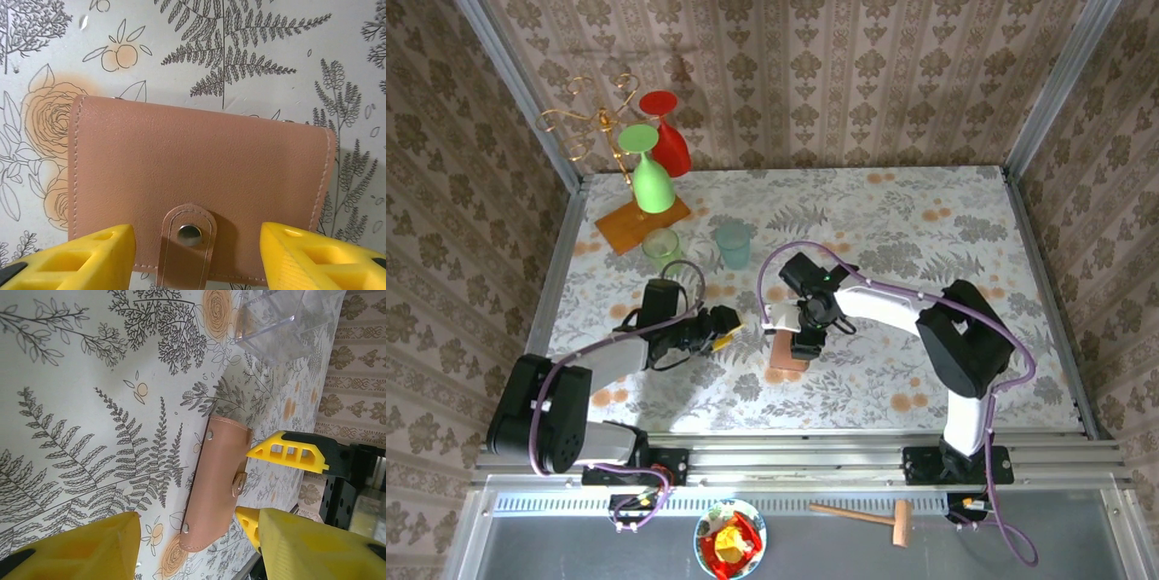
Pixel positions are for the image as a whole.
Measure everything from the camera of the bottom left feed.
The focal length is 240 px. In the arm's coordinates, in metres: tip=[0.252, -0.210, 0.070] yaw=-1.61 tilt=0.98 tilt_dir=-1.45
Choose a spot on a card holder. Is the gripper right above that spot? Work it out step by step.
Card holder: pixel (214, 482)
Where the gripper would land: (110, 482)
Offset right in the image ≈ 0.074 m
Offset up in the image ≈ -0.029 m
Image right, in the arm's axes = (cos(yaw), sin(yaw)) = (cos(-1.61), sin(-1.61)) = (-0.039, -0.999)
Image up, in the arm's axes = (-sin(yaw), cos(yaw)) = (0.999, -0.039)
Move = offset right × image right + offset up × image up = 0.074 × (-0.039, -0.999) + (-0.029) × (0.999, -0.039) = (-0.032, -0.073) m
Goal = tip + move = (0.252, -0.210) + (-0.032, -0.073) = (0.220, -0.283) m
Length of the move = √((-0.032)² + (-0.073)²) = 0.080 m
Lined up (within 0.02 m)? 0.080 ≥ 0.02, so no
